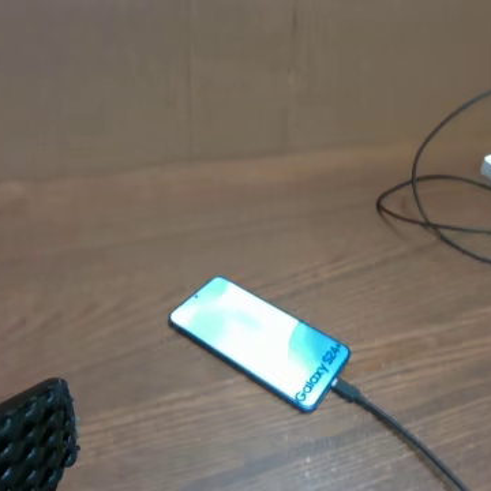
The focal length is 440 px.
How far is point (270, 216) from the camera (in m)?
0.558
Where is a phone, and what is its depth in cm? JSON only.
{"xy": [258, 338], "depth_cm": 39.6}
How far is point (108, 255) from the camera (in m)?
0.474
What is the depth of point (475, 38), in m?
0.707
